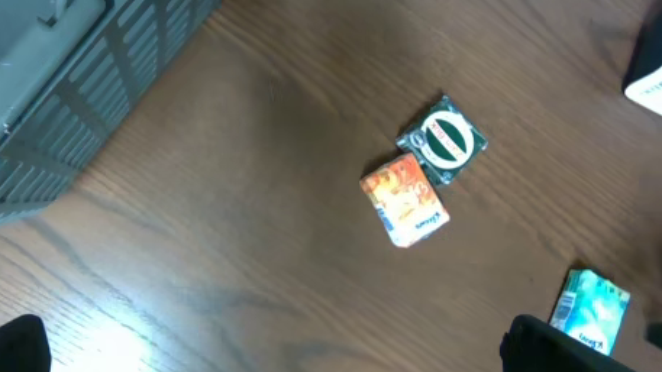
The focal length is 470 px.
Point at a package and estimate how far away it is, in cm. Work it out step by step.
Pixel: (399, 190)
Edges: (384, 165), (425, 237)
Apparent size = √((425 − 384)² + (237 − 165)²) = 83 px
True size ≈ 7.6 cm
Distance from the camera = focal length × true size ÷ apparent size = 470 × 7.6 ÷ 83 = 43.0 cm
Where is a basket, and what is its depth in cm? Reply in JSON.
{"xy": [83, 81], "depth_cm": 24.4}
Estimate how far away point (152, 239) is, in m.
0.421
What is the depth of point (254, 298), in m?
0.429
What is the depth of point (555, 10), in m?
0.515
